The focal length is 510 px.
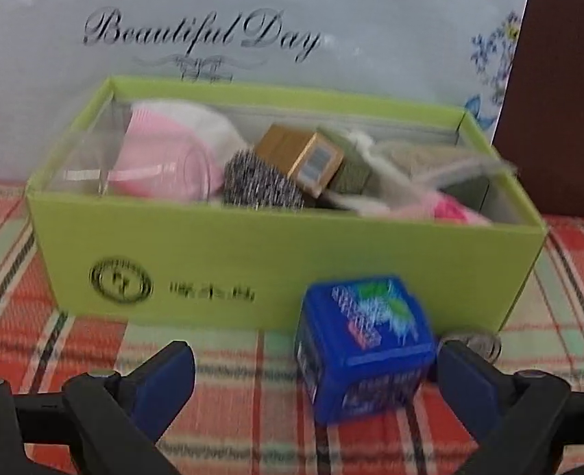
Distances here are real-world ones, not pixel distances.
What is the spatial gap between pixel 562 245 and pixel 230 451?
31.7 cm

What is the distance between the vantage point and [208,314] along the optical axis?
28.4cm

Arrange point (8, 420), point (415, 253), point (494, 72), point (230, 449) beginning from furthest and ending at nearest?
point (494, 72) > point (415, 253) > point (230, 449) > point (8, 420)

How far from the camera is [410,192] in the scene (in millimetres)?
287

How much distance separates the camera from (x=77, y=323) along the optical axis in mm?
281

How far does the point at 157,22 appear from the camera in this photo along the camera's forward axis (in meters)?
0.331

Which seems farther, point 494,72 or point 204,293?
point 494,72

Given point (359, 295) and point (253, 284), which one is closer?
point (359, 295)

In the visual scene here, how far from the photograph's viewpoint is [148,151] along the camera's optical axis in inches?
12.06

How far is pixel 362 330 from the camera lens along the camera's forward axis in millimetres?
231

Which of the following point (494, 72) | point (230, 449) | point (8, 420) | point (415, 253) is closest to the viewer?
point (8, 420)

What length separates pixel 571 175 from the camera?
1.372 feet

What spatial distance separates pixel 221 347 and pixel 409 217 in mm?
128

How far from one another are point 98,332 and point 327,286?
0.137 meters

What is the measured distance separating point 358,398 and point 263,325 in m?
0.078

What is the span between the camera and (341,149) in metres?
0.300

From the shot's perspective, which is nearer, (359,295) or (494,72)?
(359,295)

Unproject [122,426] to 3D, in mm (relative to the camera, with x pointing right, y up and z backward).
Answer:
(-29, -32, -79)

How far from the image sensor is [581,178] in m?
0.421

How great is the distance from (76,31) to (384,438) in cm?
33.8

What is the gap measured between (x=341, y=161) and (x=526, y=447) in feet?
0.806

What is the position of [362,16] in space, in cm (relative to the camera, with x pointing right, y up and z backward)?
(4.9, 15.7, -33.4)

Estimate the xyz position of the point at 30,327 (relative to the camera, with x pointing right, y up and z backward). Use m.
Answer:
(-0.157, -0.054, -0.273)
